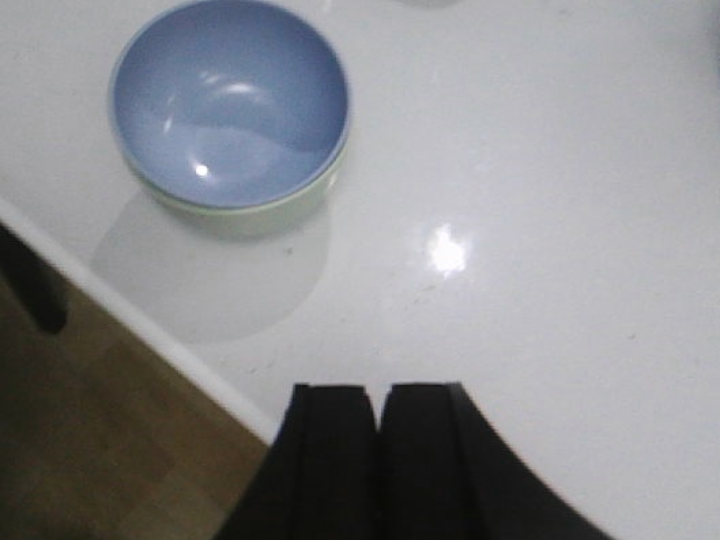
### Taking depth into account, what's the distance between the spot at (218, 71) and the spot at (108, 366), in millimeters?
898 mm.

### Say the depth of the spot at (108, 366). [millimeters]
1196 mm.

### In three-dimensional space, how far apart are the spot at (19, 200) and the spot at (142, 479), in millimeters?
780 mm.

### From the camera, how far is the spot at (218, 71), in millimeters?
425 mm.

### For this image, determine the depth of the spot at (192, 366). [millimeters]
376 mm.

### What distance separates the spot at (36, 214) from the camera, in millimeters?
425 mm.

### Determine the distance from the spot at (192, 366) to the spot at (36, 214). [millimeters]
150 mm.

